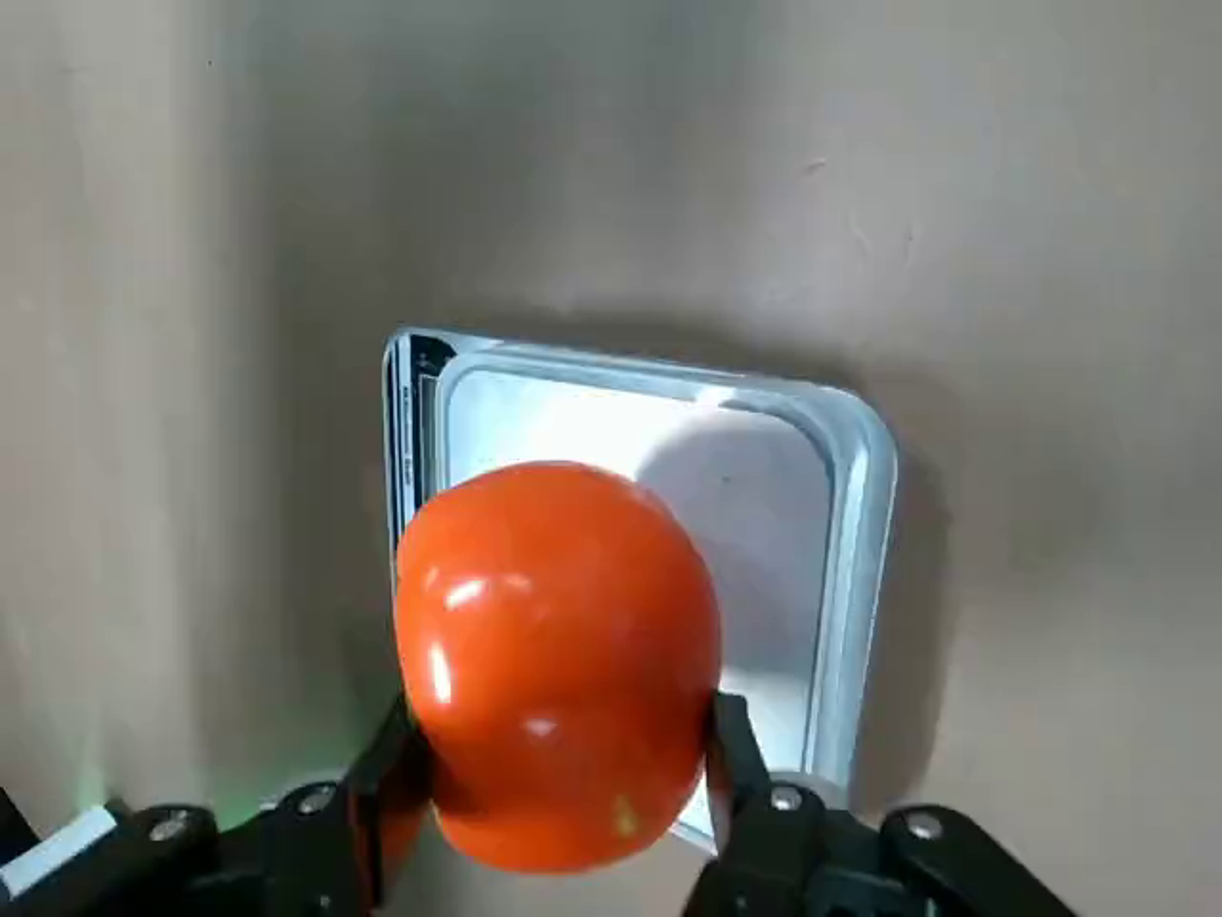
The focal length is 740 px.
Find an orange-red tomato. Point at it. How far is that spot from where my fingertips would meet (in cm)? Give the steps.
Where the fingertips would meet: pixel (572, 721), depth ≈ 15.6 cm
Orange-red tomato: pixel (558, 631), depth ≈ 13.2 cm
Forward = object depth - fingertip depth = 13.2 - 15.6 = -2.4 cm
Right of the fingertips ≈ -0.1 cm
Down from the fingertips ≈ -2.4 cm
Distance = √(forward² + right² + down²) = √((-2.4)² + (-0.1)² + (-2.4)²) = 3.4 cm
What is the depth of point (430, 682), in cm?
13.4
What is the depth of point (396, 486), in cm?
29.6
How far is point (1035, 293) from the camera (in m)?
0.174
